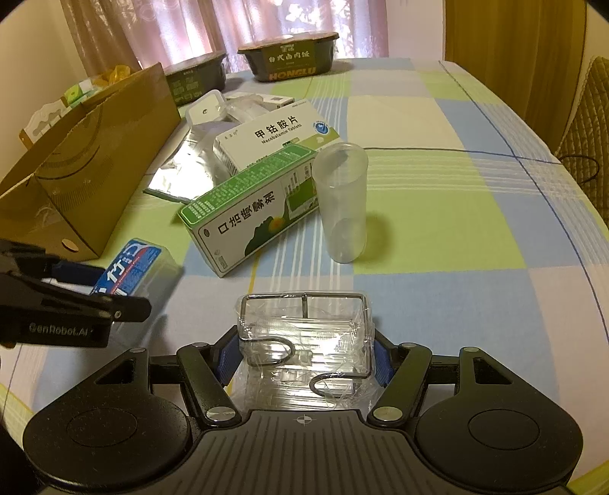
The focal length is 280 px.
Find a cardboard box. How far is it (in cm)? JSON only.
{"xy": [246, 212], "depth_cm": 20.2}
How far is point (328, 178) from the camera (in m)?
0.170
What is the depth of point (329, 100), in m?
0.403
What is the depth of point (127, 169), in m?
0.326
